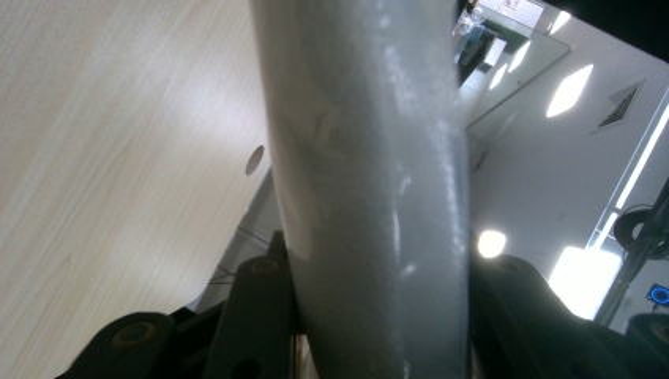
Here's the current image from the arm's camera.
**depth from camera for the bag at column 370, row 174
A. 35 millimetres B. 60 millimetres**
B. 60 millimetres

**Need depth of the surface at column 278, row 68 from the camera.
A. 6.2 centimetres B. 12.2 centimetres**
A. 6.2 centimetres

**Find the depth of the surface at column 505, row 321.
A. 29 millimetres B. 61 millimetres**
B. 61 millimetres

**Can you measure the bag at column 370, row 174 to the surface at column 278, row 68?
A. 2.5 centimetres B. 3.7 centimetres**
A. 2.5 centimetres

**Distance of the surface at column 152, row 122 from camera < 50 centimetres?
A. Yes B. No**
A. Yes

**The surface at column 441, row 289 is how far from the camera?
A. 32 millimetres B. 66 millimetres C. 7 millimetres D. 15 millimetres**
B. 66 millimetres

